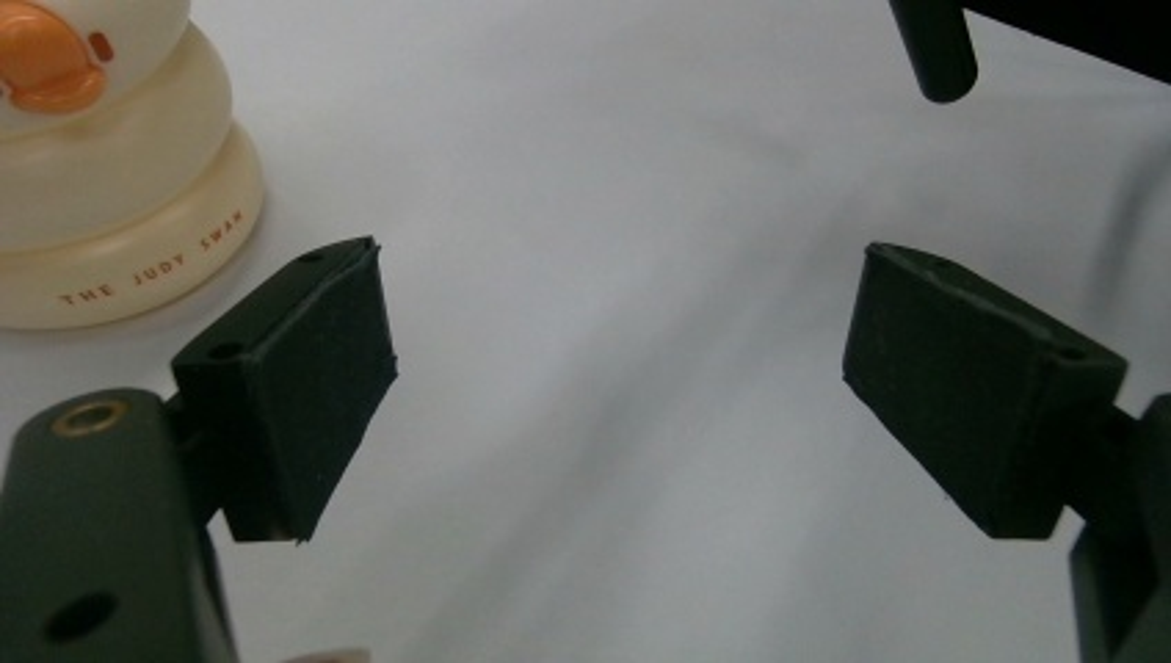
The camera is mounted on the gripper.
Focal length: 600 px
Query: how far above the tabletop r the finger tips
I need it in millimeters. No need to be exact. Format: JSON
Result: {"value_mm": 83}
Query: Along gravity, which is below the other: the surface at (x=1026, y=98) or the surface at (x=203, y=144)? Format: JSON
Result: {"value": "surface at (x=1026, y=98)"}
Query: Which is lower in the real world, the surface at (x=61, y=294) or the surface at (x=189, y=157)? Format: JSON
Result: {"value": "surface at (x=61, y=294)"}
